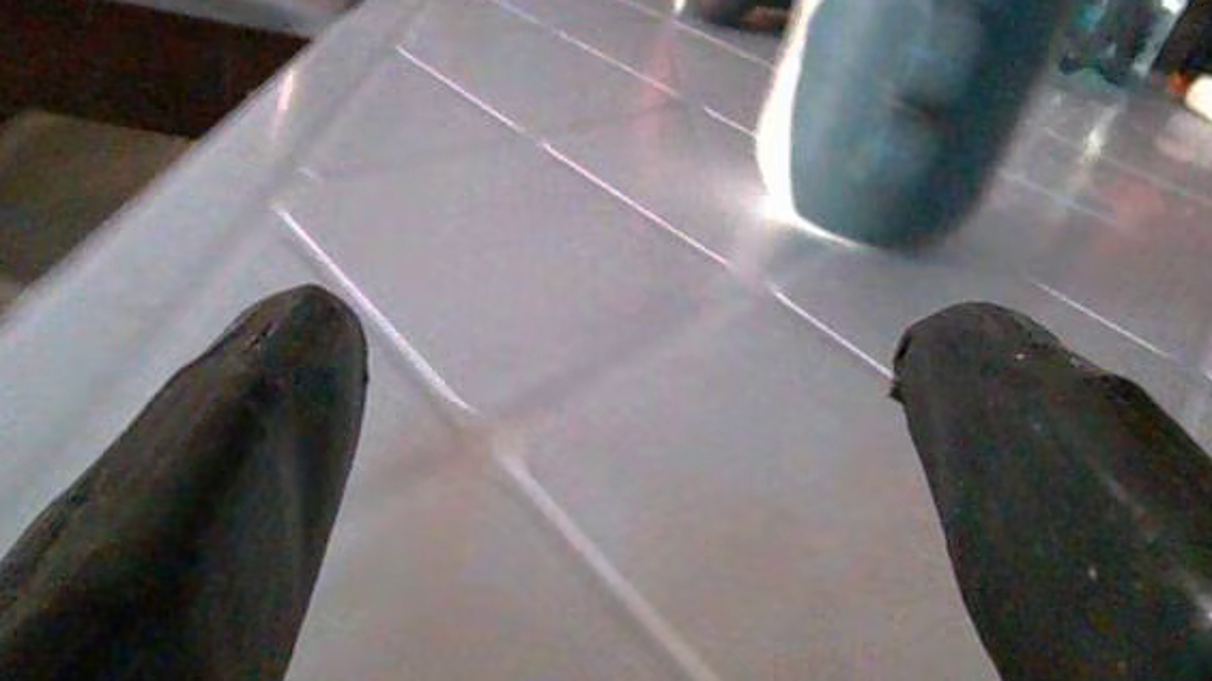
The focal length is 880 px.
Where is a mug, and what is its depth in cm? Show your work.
Location: (918, 41)
Edges: (785, 38), (1014, 126)
Apparent size = √((1014 − 785)² + (126 − 38)²) = 245 px
Real size ≈ 7.9 cm
Depth = focal length × real size / apparent size = 880 × 7.9 / 245 = 28.4 cm
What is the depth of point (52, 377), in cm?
16.3
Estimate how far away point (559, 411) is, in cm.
18.7
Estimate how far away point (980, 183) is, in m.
0.286
